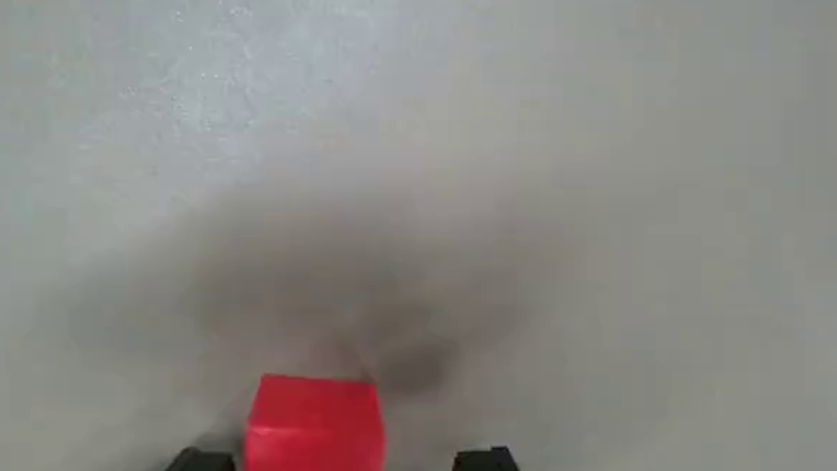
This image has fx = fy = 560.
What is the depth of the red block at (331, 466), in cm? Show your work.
Actual size ≈ 3.3 cm
Opposite edges: (245, 460), (380, 470)
Size in the image = √((380 - 245)² + (470 - 460)²) = 135 px
Distance = focal length × actual size / size in the image = 560 × 3.3 / 135 = 13.7 cm
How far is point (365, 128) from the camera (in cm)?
15.7
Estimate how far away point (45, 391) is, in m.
0.164
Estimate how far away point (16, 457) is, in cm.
16.7
